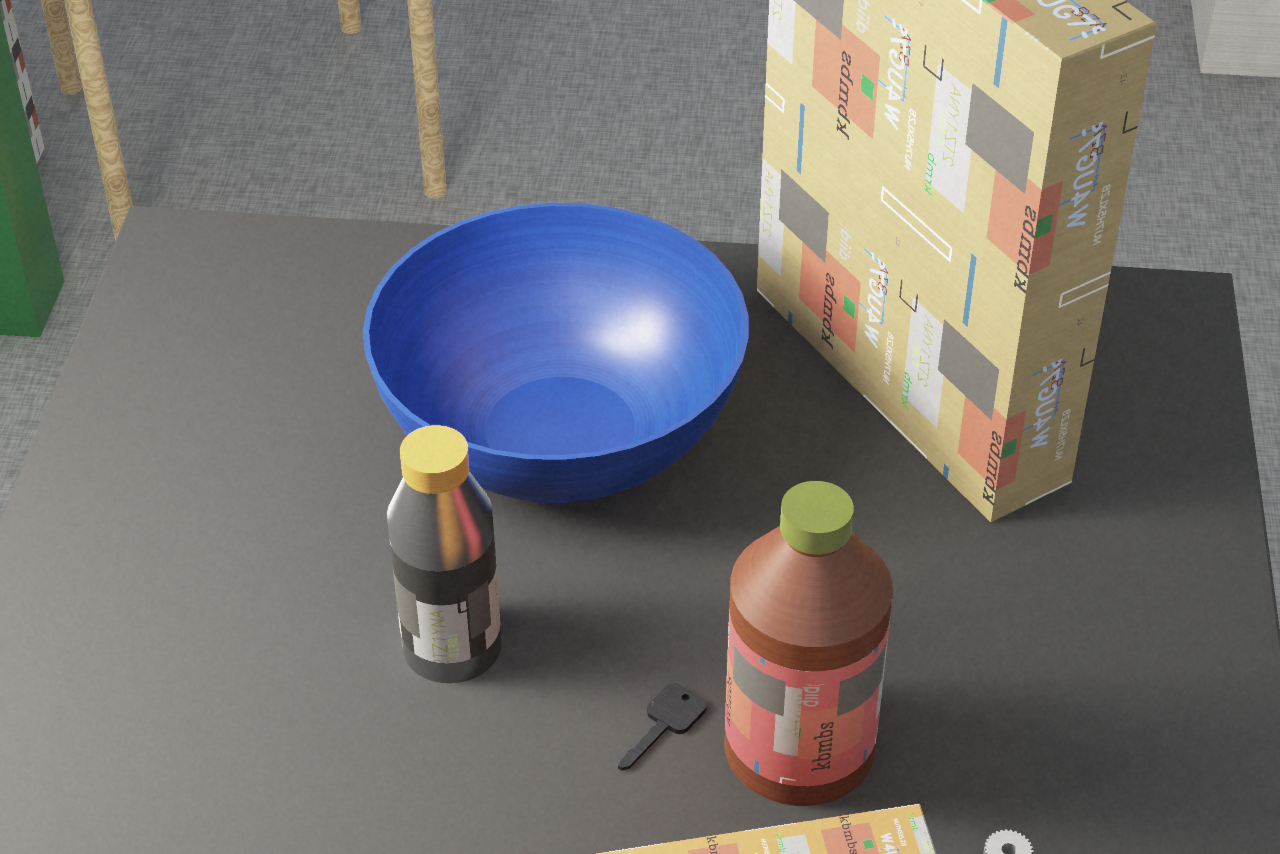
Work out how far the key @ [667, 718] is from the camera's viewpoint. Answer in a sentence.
In this image, the depth of the key @ [667, 718] is roughly 106.1 centimeters.
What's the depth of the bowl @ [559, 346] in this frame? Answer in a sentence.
From the viewpoint of this photo, the bowl @ [559, 346] is 123.6 centimeters away.
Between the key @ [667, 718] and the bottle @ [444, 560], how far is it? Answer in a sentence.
In the real scene, the bottle @ [444, 560] and the key @ [667, 718] are separated by 13.3 centimeters, point to point.
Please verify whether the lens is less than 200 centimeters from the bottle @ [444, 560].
yep
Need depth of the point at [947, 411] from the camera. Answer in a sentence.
Measured from the camera, the point at [947, 411] is 114.9 centimeters away.
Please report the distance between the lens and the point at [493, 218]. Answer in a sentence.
As far as I can tell, the point at [493, 218] is 121.2 centimeters from the camera.
